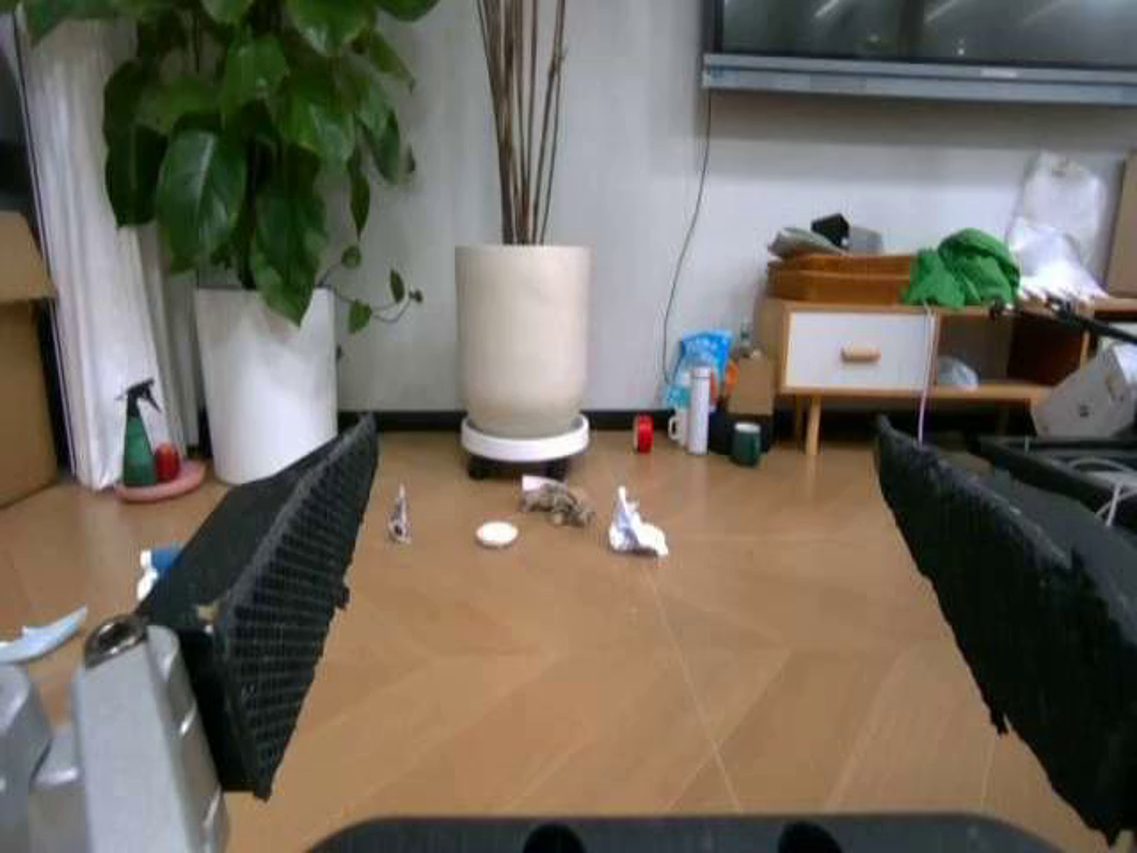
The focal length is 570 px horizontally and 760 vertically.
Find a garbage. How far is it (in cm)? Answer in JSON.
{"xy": [565, 505], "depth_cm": 139.8}
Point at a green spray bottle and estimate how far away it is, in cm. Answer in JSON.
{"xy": [139, 471], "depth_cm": 147.8}
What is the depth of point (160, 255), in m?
1.556
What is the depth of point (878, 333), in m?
1.753
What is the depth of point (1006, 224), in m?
2.026
